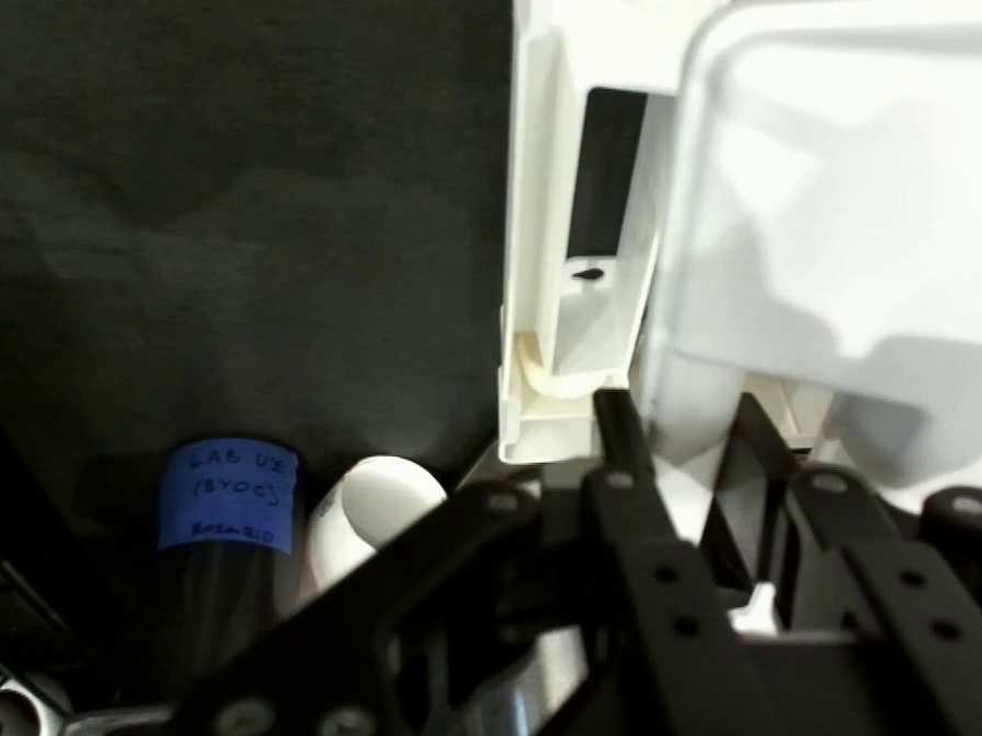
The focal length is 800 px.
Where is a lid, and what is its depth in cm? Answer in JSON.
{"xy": [883, 206], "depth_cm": 11.2}
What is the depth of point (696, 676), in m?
0.078
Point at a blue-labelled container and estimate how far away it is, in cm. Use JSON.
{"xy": [227, 495], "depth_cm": 33.9}
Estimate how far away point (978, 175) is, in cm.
10.7
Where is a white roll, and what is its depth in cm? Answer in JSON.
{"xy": [387, 501], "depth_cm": 37.4}
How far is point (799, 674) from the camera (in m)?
0.089
